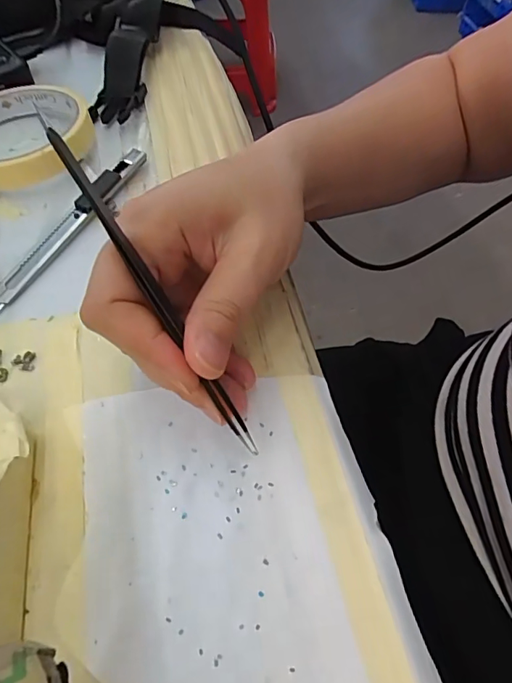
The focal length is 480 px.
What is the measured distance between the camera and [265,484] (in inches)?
7.46

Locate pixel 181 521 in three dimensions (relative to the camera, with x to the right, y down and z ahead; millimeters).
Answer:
(-28, 68, 181)

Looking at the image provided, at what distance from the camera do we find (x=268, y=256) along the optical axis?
186 millimetres

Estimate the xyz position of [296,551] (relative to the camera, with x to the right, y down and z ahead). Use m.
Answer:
(0.015, 0.077, 0.176)

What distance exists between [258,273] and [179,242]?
0.103 feet

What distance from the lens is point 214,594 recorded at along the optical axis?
16.8 centimetres

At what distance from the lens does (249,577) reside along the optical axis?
171 mm

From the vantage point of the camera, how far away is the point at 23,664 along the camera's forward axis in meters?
0.075

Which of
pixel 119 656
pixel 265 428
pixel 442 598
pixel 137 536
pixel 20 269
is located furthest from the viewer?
pixel 442 598

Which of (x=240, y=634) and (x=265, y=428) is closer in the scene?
(x=240, y=634)

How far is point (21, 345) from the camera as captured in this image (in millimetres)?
223

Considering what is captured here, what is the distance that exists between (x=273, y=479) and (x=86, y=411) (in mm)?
84

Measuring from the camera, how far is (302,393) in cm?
21.4

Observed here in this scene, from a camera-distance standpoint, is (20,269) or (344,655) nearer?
(344,655)

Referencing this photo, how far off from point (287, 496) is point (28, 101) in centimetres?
30.3

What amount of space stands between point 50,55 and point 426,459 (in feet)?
1.400

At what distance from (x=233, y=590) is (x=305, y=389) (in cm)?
8.6

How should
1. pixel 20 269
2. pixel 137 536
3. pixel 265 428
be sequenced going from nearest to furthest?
pixel 137 536
pixel 265 428
pixel 20 269

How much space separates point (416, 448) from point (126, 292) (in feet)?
0.904

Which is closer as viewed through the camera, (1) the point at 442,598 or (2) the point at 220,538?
(2) the point at 220,538

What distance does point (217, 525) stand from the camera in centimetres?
18.1

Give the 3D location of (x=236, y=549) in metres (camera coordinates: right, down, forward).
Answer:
(-0.007, 0.076, 0.176)

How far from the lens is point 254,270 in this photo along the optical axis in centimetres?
18.3
